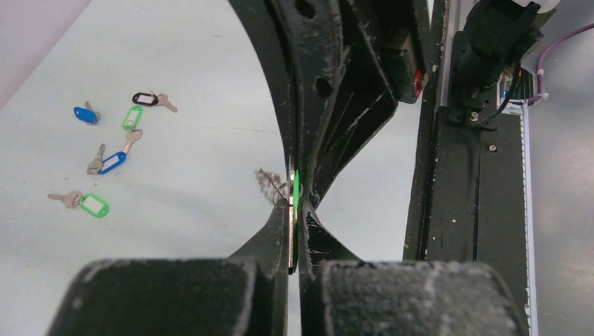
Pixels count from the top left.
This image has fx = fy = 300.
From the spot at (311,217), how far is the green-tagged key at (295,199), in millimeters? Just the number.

24

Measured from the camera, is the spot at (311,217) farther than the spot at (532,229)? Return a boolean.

false

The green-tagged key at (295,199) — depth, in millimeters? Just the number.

140

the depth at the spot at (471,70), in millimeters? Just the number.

451

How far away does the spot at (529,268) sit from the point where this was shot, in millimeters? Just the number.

365

